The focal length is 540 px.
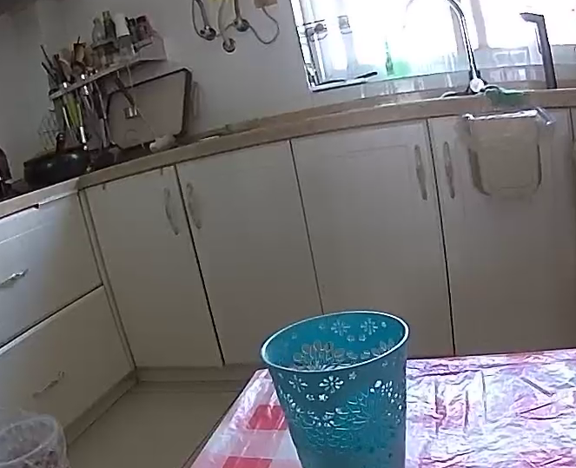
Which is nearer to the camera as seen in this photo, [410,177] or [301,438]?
[301,438]

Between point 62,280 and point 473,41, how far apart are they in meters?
1.622

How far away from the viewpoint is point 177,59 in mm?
2067

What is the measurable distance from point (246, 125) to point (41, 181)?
0.777m

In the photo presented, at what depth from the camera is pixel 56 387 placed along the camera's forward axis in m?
1.478

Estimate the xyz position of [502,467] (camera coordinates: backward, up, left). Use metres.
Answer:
(-0.466, -0.226, -0.217)

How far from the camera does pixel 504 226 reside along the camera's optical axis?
1312 millimetres

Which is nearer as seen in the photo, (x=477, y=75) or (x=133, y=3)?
(x=477, y=75)

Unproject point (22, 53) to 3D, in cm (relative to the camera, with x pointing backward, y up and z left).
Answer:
(-211.4, 87.0, 118.0)

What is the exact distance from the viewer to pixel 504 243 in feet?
4.333

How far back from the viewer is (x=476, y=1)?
1744 millimetres

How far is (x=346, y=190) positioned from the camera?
144.0 cm

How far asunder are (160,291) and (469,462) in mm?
1376

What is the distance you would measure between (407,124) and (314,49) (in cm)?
77.3

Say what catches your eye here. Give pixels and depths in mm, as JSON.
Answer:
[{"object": "table", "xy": [531, 460], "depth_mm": 463}]

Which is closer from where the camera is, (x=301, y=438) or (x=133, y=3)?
(x=301, y=438)

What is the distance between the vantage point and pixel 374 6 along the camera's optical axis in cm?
185.8

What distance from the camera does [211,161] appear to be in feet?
5.077
